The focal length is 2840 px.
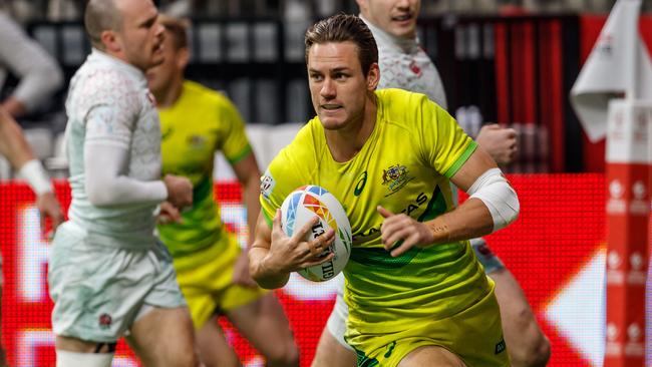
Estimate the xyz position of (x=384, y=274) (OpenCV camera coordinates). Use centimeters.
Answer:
(23, 35, 1099)

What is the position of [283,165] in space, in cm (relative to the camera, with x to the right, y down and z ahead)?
(-16, -7, 1090)

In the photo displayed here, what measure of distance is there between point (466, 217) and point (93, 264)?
3138 millimetres

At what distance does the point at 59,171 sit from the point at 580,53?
4.69 meters

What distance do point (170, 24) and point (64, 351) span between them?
10.7 feet

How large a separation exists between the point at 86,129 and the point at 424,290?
82.1 inches

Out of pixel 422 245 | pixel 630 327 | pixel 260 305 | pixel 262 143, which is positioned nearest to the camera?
pixel 422 245

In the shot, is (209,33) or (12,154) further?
(209,33)

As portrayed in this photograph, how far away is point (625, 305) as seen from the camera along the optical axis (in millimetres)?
12406

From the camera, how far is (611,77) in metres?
19.4

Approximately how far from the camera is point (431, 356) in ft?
34.8

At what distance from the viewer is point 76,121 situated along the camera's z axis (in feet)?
41.1

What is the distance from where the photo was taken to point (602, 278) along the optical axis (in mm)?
17078

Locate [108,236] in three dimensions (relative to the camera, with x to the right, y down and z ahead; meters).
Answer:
(-0.99, 0.24, 12.91)

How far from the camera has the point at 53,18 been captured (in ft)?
83.5

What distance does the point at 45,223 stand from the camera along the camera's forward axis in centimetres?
1362

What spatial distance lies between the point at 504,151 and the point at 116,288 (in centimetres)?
191

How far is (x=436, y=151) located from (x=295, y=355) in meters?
5.01

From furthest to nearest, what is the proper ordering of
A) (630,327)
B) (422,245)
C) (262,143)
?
(262,143) → (630,327) → (422,245)

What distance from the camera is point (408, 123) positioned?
423 inches

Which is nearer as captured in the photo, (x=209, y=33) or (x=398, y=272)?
(x=398, y=272)

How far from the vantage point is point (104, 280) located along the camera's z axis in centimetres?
1290

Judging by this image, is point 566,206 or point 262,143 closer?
point 566,206
